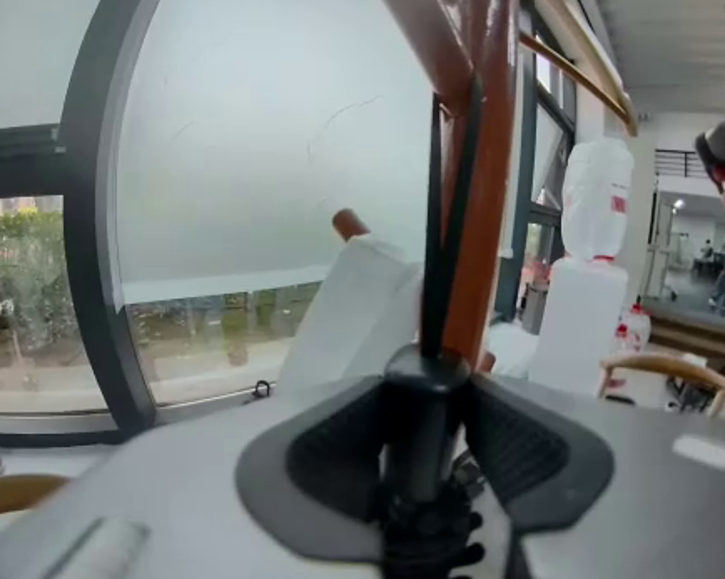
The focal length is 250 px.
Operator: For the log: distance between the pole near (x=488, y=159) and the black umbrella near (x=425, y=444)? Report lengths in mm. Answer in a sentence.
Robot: My estimate is 122 mm.
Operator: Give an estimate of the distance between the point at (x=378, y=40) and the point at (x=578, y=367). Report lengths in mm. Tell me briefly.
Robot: Approximately 1424 mm.
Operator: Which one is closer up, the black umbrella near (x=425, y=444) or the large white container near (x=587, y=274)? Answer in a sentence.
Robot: It looks like the black umbrella is nearer.
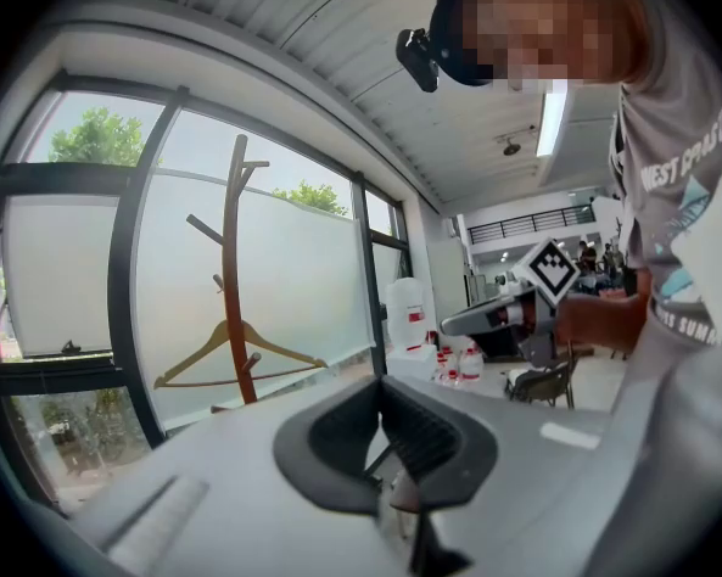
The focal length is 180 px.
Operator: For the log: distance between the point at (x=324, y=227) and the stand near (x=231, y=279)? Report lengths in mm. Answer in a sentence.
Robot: My estimate is 1183 mm.
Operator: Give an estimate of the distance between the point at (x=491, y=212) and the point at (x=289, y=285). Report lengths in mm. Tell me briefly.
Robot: Approximately 8344 mm.
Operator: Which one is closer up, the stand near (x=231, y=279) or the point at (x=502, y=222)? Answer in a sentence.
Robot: It looks like the stand near (x=231, y=279) is nearer.
